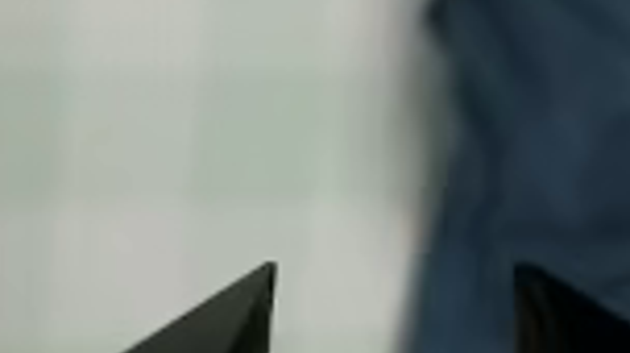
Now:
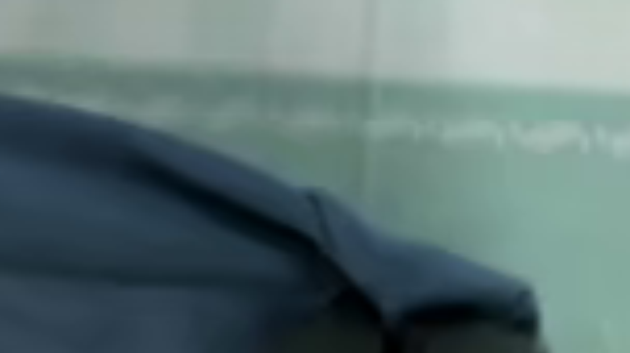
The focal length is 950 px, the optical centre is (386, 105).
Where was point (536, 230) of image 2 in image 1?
out of view
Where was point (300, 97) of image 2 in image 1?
out of view
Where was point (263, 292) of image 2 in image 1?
out of view
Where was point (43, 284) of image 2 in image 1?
out of view
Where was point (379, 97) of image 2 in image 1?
out of view
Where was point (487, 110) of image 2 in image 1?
out of view
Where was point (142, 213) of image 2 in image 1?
out of view
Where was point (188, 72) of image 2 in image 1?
out of view
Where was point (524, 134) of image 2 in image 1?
out of view
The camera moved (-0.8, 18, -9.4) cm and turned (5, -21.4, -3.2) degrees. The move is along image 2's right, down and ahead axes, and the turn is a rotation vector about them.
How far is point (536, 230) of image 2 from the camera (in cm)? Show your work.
Same point in image 1: out of view, so can't triangulate
Estimated depth ~ 39.6 cm
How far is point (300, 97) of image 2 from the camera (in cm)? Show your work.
Same point in image 1: out of view, so can't triangulate
Estimated depth ~ 42.3 cm
